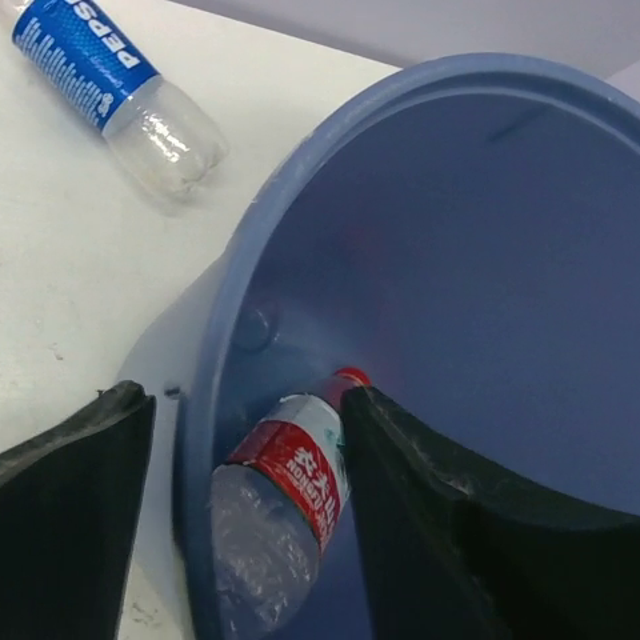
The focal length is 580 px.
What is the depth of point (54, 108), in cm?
38.8
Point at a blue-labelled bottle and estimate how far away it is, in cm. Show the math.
Pixel: (163, 139)
Endpoints: (77, 109), (137, 49)
Apparent span = sqrt((137 - 77)^2 + (109 - 49)^2) = 85 px
Real span ≈ 5.3 cm
Distance from the camera = focal length * real span / apparent span = 580 * 5.3 / 85 = 36.2 cm
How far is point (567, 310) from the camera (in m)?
0.27
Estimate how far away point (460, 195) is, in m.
0.24
